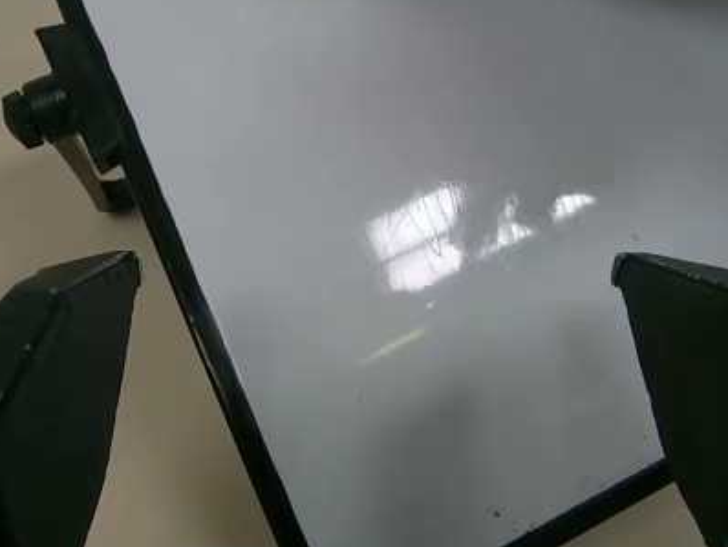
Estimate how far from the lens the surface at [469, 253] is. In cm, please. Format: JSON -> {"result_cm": 14.8}
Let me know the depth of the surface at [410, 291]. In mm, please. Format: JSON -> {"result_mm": 143}
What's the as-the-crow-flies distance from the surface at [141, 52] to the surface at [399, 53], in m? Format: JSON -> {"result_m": 0.057}
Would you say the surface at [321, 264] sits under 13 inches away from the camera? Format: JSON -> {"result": true}
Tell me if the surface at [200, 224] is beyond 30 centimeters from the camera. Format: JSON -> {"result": false}
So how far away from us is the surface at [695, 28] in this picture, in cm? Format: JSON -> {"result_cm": 17.1}
